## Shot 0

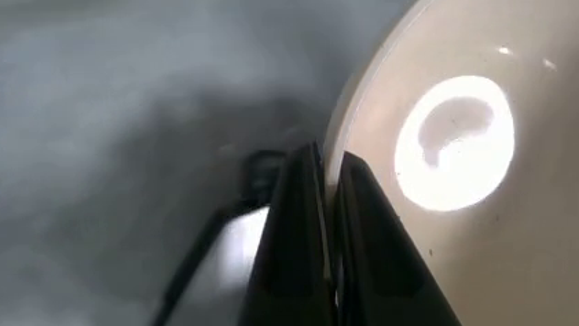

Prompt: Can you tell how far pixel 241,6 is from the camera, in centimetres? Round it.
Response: 69 cm

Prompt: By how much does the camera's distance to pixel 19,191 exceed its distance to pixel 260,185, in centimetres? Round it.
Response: 12 cm

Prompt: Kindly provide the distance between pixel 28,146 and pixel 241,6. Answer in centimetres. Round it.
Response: 37 cm

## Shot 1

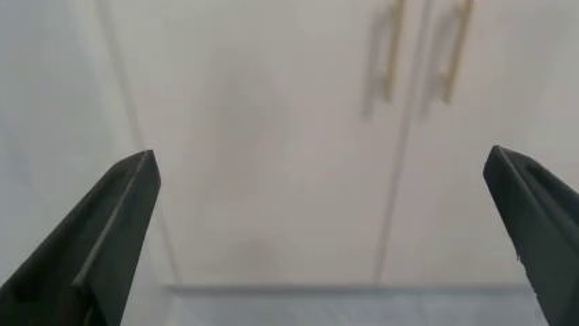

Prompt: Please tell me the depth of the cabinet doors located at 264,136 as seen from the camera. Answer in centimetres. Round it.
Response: 70 cm

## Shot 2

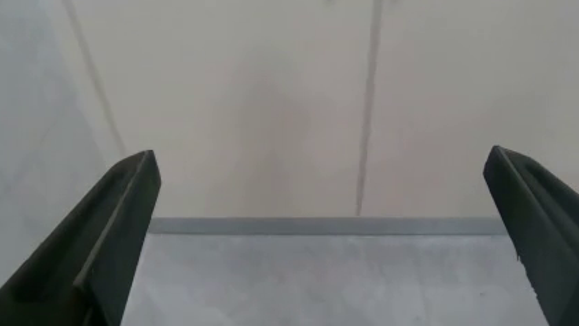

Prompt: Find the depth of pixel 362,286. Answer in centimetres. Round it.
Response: 88 cm

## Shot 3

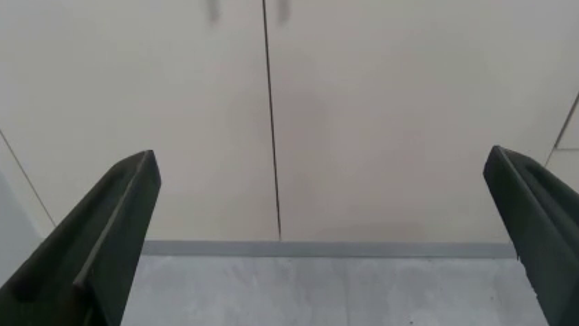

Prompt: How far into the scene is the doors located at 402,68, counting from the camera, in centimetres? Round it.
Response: 58 cm

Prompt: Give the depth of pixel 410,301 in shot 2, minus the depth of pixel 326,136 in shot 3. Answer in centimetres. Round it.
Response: 19 cm

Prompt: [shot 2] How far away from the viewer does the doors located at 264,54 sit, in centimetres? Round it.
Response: 65 cm

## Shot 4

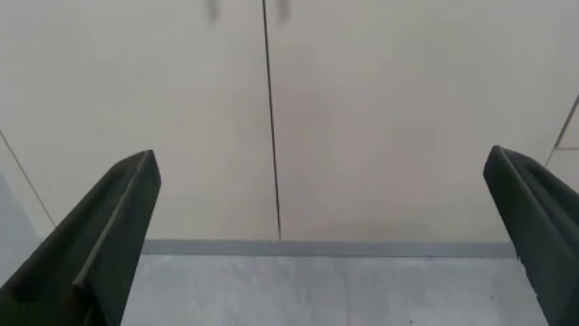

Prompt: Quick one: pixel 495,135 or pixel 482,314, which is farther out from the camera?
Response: pixel 482,314

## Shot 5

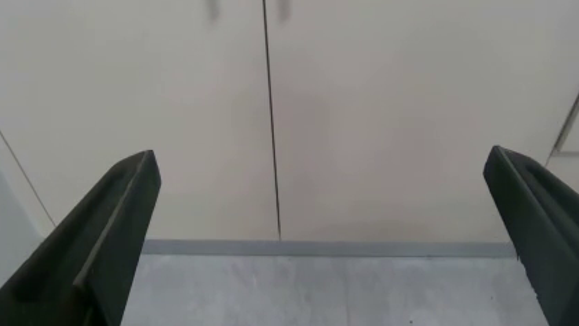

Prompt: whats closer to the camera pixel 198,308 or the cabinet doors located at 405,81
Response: the cabinet doors located at 405,81

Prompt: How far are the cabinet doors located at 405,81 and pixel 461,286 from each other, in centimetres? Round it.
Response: 48 cm

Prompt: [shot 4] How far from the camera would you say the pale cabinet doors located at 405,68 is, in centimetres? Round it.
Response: 58 cm

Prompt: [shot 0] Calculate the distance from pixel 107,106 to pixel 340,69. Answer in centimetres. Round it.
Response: 36 cm

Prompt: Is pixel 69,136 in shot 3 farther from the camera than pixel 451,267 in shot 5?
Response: nope

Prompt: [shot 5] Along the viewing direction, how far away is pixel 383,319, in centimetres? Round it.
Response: 82 cm

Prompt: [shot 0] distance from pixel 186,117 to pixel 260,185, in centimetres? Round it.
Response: 23 cm

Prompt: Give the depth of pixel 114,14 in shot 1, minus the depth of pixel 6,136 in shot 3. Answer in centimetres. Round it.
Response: -11 cm

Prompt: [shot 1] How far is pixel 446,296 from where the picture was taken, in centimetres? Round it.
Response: 105 cm

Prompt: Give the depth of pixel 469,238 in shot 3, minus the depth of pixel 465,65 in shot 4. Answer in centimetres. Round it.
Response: 22 cm

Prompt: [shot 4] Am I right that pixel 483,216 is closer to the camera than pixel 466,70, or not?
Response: nope

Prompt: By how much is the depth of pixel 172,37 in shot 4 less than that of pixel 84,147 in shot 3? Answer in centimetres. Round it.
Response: 13 cm

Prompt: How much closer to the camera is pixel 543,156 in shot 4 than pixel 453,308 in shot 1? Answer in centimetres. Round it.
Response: 37 cm

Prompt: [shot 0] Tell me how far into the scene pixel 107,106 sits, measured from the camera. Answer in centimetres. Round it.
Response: 65 cm

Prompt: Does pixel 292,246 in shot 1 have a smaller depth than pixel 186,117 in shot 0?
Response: nope

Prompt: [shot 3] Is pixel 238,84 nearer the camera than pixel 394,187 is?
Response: yep

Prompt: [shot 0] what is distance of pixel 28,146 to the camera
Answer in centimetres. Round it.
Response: 62 cm

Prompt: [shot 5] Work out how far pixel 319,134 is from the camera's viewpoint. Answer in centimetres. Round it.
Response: 66 cm

